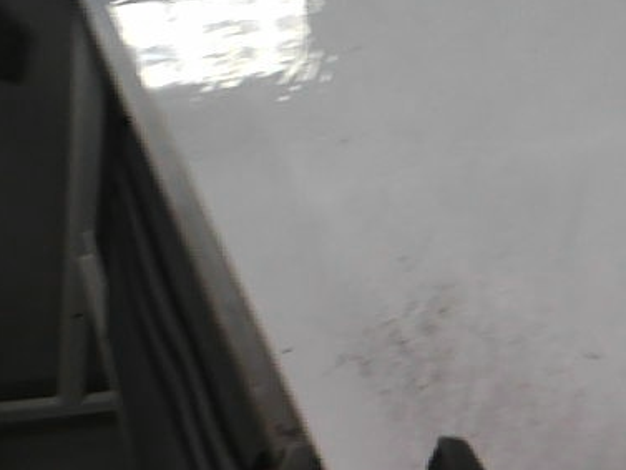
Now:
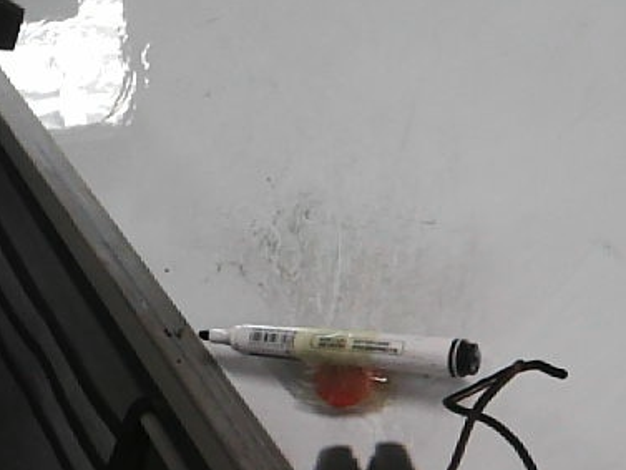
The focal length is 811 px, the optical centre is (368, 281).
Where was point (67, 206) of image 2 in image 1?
[192, 257]
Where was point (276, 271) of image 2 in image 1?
[403, 380]
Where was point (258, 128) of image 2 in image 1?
[399, 188]
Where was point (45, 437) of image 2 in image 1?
[184, 453]
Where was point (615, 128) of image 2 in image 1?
out of view
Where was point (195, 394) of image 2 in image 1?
out of view
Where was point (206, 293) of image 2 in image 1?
[325, 391]
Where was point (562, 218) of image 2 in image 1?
out of view
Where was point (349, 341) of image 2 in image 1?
out of view
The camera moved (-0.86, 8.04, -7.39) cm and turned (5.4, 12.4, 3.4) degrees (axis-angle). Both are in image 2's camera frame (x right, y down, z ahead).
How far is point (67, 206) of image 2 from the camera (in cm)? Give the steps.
Match in image 1: (192, 257)
Lens distortion: small
Corrected for the turn = (192, 257) rotated by (-5.4, -12.4, -3.4) degrees = (-4, 352)
Parallax in y = 352 − 206 = 146 px
Pixels from centre = 352 − 281 = 71 px
Depth = (focal length × move down − pixels from centre × move ahead) ÷ parallax = (811 × 8.04 − 71 × (-7.39)) ÷ 146 = (6520.44 − (-524.69)) ÷ 146 = 7045.13 ÷ 146 = 48.3 cm
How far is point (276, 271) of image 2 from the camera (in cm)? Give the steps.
Match in image 1: (403, 380)
Lens distortion: small
Corrected for the turn = (403, 380) rotated by (-5.4, -12.4, -3.4) degrees = (234, 464)
Parallax in y = 464 − 271 = 193 px
Pixels from centre = 464 − 281 = 183 px
Depth = (focal length × move down − pixels from centre × move ahead) ÷ parallax = (811 × 8.04 − 183 × (-7.39)) ÷ 193 = (6520.44 − (-1352.37)) ÷ 193 = 7872.81 ÷ 193 = 40.8 cm
